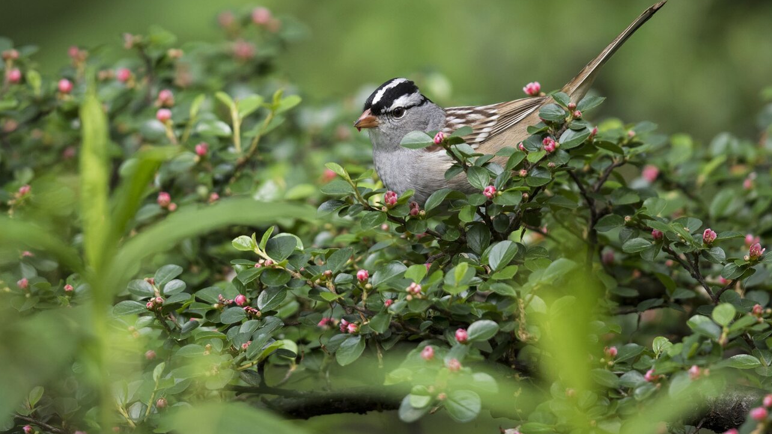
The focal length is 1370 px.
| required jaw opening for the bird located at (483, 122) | 2.5 inches |
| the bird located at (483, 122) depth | 27.1 inches |
